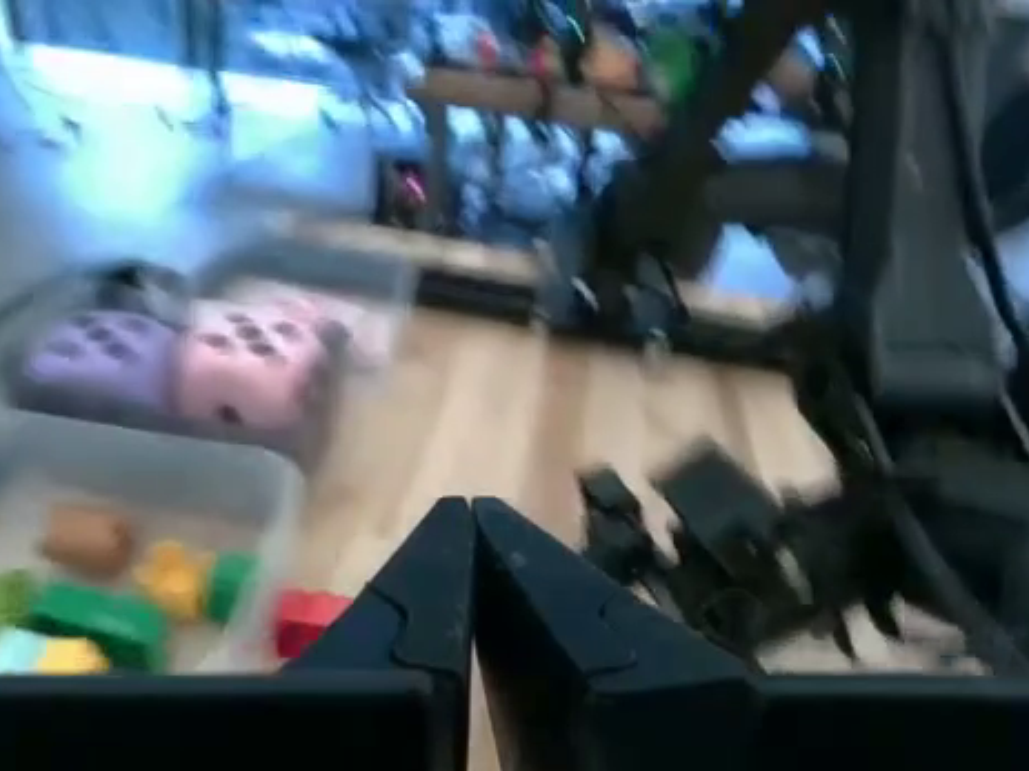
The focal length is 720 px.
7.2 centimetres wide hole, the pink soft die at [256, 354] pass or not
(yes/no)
no
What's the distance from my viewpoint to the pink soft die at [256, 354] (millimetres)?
From the viewpoint of this photo, the pink soft die at [256, 354] is 454 millimetres away.
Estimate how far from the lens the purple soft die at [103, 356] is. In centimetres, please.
The range from the camera to the purple soft die at [103, 356] is 43.6 centimetres.
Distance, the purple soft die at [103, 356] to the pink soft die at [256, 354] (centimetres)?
The distance from the purple soft die at [103, 356] to the pink soft die at [256, 354] is 9.1 centimetres.
